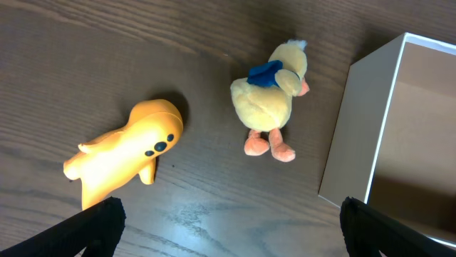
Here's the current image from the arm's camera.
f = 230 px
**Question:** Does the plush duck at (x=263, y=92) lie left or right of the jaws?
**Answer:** right

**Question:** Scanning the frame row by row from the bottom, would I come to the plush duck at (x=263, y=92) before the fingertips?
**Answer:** no

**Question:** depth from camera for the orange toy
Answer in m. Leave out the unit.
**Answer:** 0.25

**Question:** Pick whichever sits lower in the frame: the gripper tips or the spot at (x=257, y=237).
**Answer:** the spot at (x=257, y=237)

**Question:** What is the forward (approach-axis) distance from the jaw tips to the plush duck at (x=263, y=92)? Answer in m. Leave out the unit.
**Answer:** 0.18

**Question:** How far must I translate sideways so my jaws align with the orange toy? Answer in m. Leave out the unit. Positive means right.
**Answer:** -0.12

